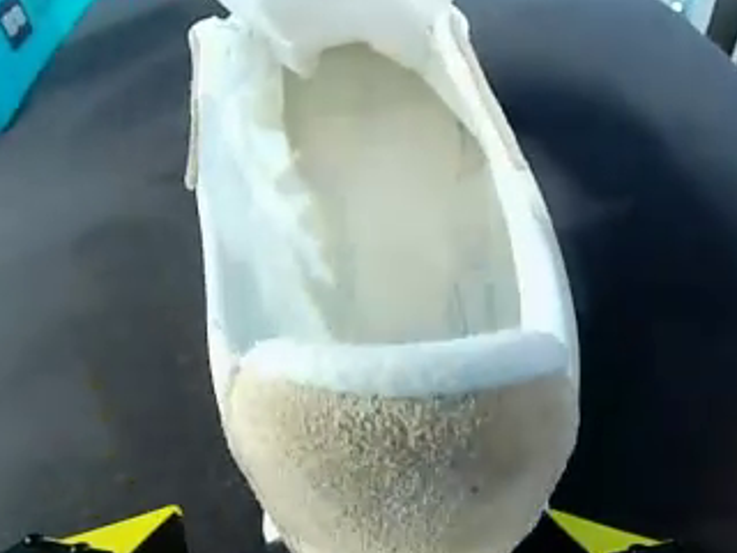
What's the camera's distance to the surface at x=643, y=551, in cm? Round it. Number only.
7

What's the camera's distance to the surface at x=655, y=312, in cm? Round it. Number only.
18

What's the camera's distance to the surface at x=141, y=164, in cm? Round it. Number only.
27

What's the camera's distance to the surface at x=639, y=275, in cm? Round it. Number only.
20

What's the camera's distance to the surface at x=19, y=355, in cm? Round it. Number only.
20

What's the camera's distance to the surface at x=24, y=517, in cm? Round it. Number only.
15

